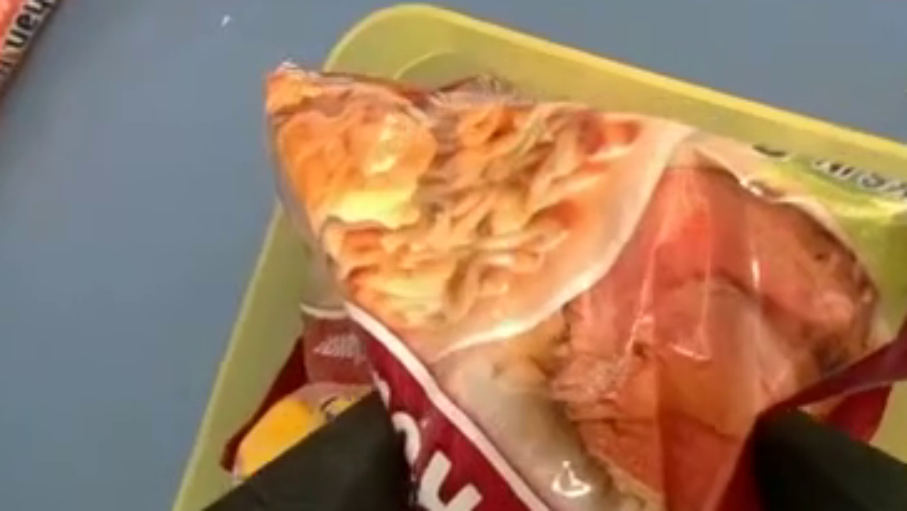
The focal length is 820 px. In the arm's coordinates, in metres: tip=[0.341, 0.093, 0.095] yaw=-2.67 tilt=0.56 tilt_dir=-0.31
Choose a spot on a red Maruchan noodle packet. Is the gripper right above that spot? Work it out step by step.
Red Maruchan noodle packet: at (584, 342)
Spot straight below the gripper: (586, 427)
Offset right in the picture ≈ 0.009 m
Offset up in the picture ≈ 0.013 m
Picture right, in the arm's axes = (cos(yaw), sin(yaw)) = (cos(-2.67), sin(-2.67)) = (-0.891, -0.454)
Picture up, in the arm's axes = (-sin(yaw), cos(yaw)) = (0.454, -0.891)
Move = offset right · picture right + offset up · picture up = 0.009 · (-0.891, -0.454) + 0.013 · (0.454, -0.891) = (-0.002, -0.016) m
Goal = tip + move = (0.341, 0.093) + (-0.002, -0.016) = (0.339, 0.077) m
Distance to move = √((-0.002)² + (-0.016)²) = 0.016 m
Lined up (within 0.02 m)? 0.016 < 0.02, so yes
